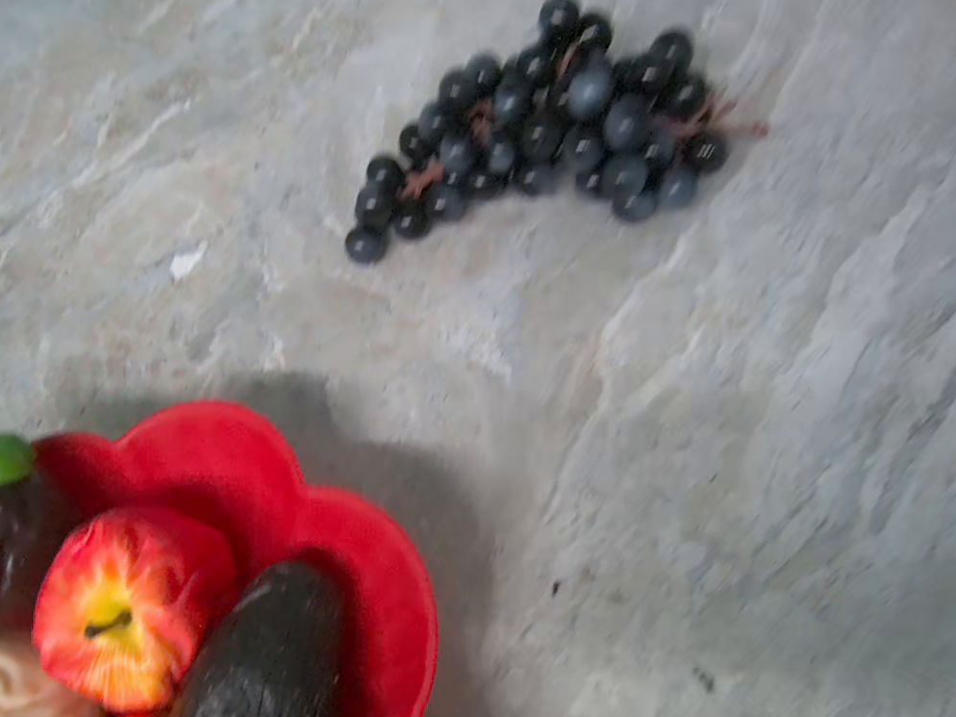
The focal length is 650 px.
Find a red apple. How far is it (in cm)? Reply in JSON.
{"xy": [137, 595], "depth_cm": 22.1}
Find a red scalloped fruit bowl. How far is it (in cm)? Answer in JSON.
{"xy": [207, 462], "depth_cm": 26.7}
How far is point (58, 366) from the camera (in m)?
0.351
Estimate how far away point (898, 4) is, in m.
0.308
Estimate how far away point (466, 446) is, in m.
0.284
